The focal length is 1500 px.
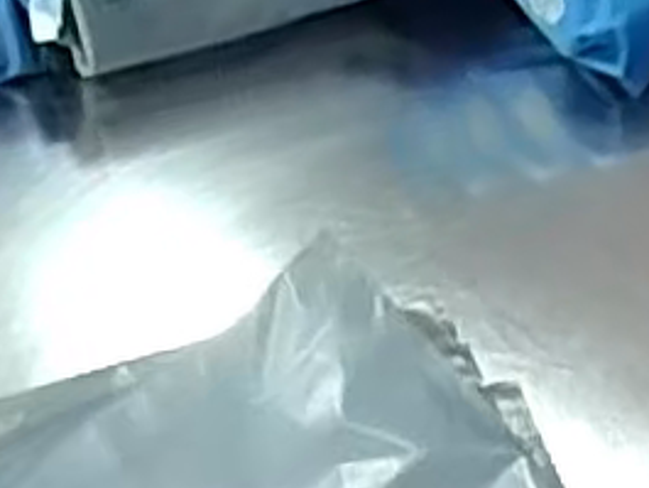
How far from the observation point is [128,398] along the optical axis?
55.3cm

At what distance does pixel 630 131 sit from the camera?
0.70 meters

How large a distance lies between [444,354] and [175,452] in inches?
4.09

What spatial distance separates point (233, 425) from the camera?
0.53 metres

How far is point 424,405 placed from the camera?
1.672 ft

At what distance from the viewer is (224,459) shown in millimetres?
527

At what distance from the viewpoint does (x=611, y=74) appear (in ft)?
2.23

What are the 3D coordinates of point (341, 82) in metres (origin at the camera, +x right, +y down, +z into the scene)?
(0.008, -0.081, 0.753)

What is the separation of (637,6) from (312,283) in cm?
21.5

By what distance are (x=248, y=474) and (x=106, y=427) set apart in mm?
61

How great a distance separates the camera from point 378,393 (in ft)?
1.71

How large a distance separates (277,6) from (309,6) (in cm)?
1.6

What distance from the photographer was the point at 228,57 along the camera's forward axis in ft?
2.42

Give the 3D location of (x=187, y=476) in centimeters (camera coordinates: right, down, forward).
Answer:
(-4.8, 8.2, 52.6)

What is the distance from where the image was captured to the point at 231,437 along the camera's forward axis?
53.1 cm

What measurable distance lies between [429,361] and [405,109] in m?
0.27

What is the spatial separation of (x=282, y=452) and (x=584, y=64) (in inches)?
10.28

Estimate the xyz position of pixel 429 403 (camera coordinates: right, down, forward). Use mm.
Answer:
(36, 54, 511)
